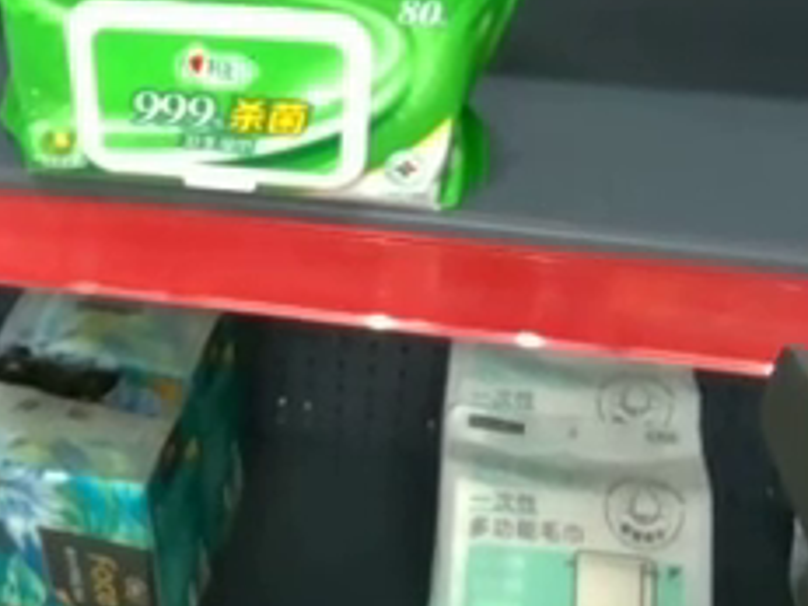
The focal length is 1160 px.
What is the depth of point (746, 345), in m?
0.44
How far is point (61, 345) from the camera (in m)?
0.71
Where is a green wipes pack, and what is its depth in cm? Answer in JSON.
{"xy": [250, 43], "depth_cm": 41.7}
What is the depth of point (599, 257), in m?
0.44
